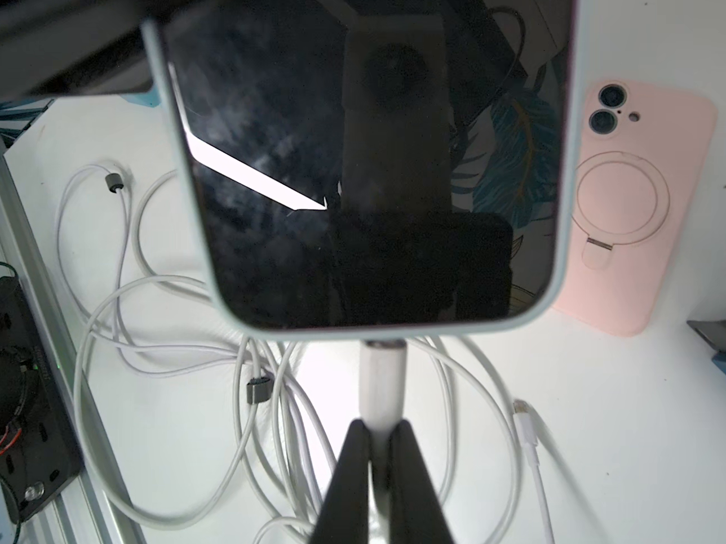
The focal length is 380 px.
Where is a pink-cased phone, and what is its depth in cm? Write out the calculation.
Location: (647, 126)
Edges: (584, 321), (658, 86)
Size in pixels = √((658 - 584)² + (321 - 86)²) = 246 px
Actual size ≈ 15.3 cm
Depth = focal length · actual size / size in pixels = 380 · 15.3 / 246 = 23.6 cm
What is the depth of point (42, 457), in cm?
32.0
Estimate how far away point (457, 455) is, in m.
0.245
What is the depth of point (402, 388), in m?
0.082
